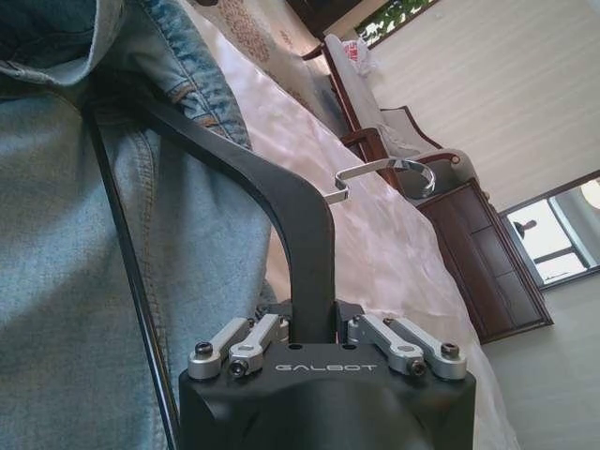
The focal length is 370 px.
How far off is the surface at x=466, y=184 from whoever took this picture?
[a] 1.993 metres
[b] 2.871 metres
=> b
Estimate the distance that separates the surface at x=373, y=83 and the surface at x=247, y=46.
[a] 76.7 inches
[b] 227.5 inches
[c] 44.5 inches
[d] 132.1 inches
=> a
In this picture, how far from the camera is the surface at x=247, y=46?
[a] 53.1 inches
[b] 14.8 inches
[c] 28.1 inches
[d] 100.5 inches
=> d
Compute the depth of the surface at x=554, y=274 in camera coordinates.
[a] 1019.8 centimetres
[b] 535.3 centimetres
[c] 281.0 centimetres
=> c
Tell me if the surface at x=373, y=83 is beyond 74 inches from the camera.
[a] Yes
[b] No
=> a
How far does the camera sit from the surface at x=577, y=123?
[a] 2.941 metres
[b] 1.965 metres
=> a
